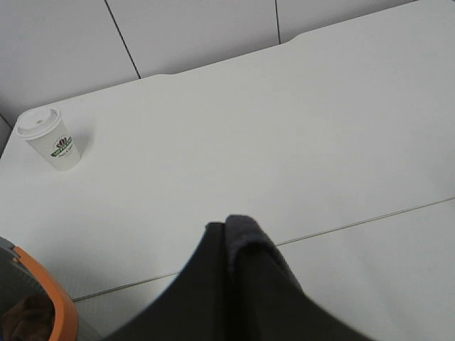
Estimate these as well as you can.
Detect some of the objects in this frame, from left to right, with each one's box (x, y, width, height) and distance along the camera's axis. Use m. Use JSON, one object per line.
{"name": "brown cloth", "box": [0, 295, 55, 46], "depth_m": 0.459}
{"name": "gray orange-rimmed container", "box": [0, 237, 101, 104], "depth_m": 0.489}
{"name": "white paper cup", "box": [15, 107, 65, 63], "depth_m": 0.686}

